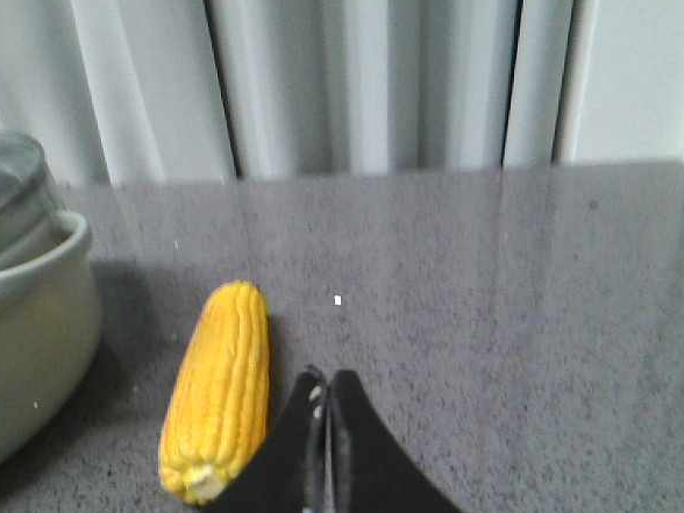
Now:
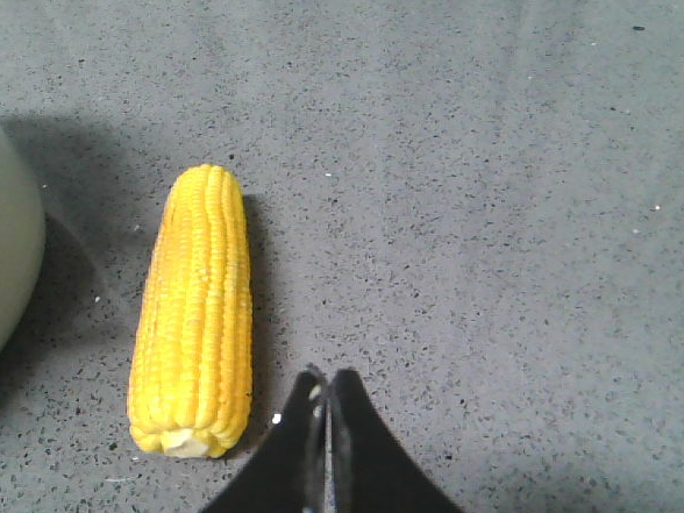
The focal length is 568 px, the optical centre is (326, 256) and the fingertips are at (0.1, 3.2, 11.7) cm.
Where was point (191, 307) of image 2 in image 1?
[220, 371]
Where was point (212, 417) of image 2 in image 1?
[231, 454]
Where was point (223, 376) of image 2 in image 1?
[243, 423]
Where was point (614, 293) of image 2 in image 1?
[584, 387]
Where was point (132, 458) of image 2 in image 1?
[153, 511]
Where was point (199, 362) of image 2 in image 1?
[223, 410]
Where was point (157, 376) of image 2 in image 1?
[188, 419]
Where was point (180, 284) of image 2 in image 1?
[212, 357]
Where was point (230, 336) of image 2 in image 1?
[250, 396]
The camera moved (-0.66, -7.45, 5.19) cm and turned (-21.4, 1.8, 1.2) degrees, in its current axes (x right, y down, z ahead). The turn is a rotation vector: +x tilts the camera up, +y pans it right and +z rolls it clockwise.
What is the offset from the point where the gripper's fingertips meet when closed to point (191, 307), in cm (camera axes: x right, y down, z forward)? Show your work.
In image 1: (220, 371)
Lens distortion: small
Without the rotation = (220, 371) rotated by (21.4, -1.8, -1.2) degrees = (202, 159)
Disparity in y = 159 - 307 = -148 px
Pixels from centre = 159 - 256 = -97 px
Depth = (focal length * move down - pixels from centre * move ahead) / disparity = (568 * (-7.45) - (-97) * 5.19) / (-148) = (-4231.6 - (-503.43)) / (-148) = -3728.17 / (-148) = 25.2 cm
Right of the camera = (x - centre x) * depth / focal length = (191 - 326) * 25.2 / 568 = -6.0 cm
Down from the camera = (y - centre y) * depth / focal length = (307 - 256) * 25.2 / 568 = 2.3 cm
Offset = (right, down, depth) - fingertips = (-6.0, 2.3, 25.2) - (0.1, 3.2, 11.7) = (-6.1, -0.9, 13.5) cm
If I closed now, would that point be between the fingertips? no
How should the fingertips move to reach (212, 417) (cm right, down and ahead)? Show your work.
In image 1: (231, 454)
Lens distortion: small
Without the rotation = (231, 454) rotated by (21.4, -1.8, -1.2) degrees = (220, 237)
Disparity in y = 237 - 417 = -180 px
Pixels from centre = 237 - 256 = -19 px
Depth = (focal length * move down - pixels from centre * move ahead) / disparity = (568 * (-7.45) - (-19) * 5.19) / (-180) = (-4231.6 - (-98.61)) / (-180) = -4132.99 / (-180) = 23.0 cm
Right of the camera = (x - centre x) * depth / focal length = (212 - 326) * 23.0 / 568 = -4.6 cm
Down from the camera = (y - centre y) * depth / focal length = (417 - 256) * 23.0 / 568 = 6.5 cm
Offset = (right, down, depth) - fingertips = (-4.6, 6.5, 23.0) - (0.1, 3.2, 11.7) = (-4.7, 3.3, 11.3) cm
If I closed now, would that point be between the fingertips? no
